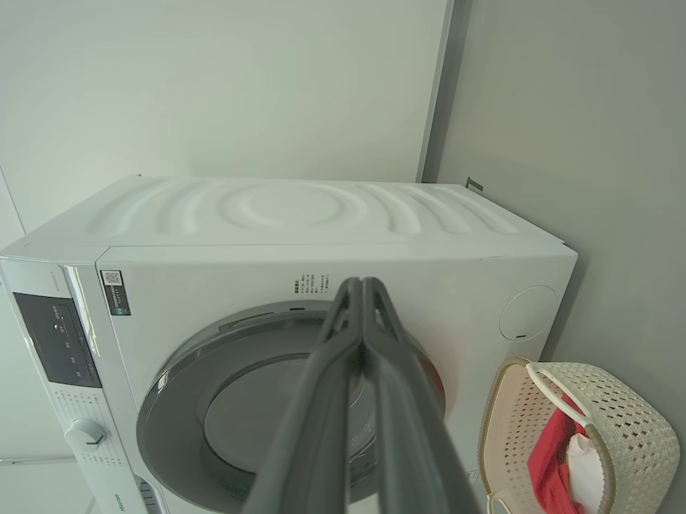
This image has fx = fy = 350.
**Question:** How far is the spot at (241,38) from me, looking through this camera, in centimeters? Digits only.
**Answer:** 66.4

**Question:** Determine the distance from the spot at (616,474) to the spot at (240,103). I need it in centimeters. Digits only.
**Answer:** 80.1

**Question:** How distant is the spot at (612,479) from the spot at (565,472), in centimeters? Digits only.
**Answer:** 10.7

**Question:** I need to know which is nearer the camera, the spot at (565,472) or the spot at (616,474).
**Answer:** spot at (616,474)

